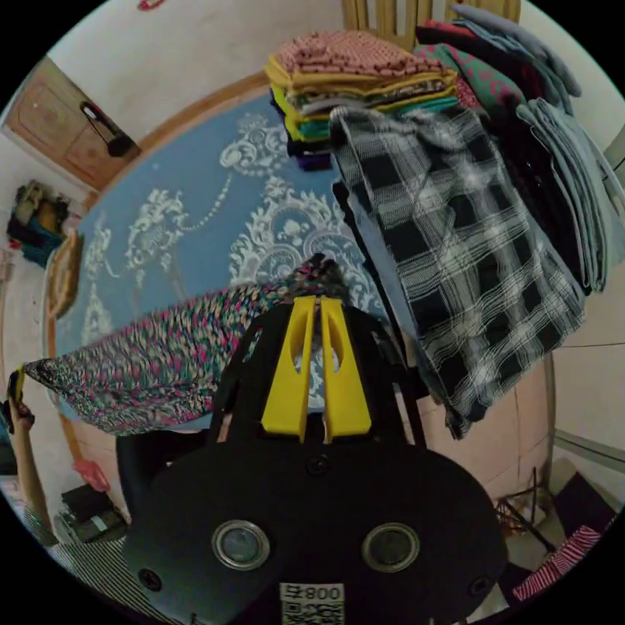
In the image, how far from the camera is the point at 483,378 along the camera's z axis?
9.20 inches

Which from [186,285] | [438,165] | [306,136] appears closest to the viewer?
[438,165]

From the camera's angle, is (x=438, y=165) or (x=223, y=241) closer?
(x=438, y=165)

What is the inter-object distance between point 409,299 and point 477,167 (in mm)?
232

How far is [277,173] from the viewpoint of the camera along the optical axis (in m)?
0.50

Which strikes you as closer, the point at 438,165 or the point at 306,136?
the point at 438,165

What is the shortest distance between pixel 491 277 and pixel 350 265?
0.927 ft

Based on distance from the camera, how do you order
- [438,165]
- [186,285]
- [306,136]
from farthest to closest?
[186,285]
[306,136]
[438,165]

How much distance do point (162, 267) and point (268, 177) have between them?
413 mm

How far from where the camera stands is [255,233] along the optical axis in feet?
1.59

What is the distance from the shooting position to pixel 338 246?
1.469ft

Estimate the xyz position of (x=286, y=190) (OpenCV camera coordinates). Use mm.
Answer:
(-70, -321, 488)

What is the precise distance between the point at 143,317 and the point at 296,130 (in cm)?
67.0

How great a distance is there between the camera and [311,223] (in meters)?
0.47

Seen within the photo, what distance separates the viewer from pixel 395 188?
0.697ft

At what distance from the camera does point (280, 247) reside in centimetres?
46.9

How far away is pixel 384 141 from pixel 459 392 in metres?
0.34

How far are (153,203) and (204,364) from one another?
0.64 meters

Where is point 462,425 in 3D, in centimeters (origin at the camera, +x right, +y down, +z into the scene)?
(21.8, 16.8, 23.0)

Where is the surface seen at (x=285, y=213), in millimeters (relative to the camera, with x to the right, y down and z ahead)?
(-69, -244, 479)

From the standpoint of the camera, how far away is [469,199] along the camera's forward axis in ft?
0.66

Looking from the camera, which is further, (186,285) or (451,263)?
(186,285)

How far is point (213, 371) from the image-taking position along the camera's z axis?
1.509 feet
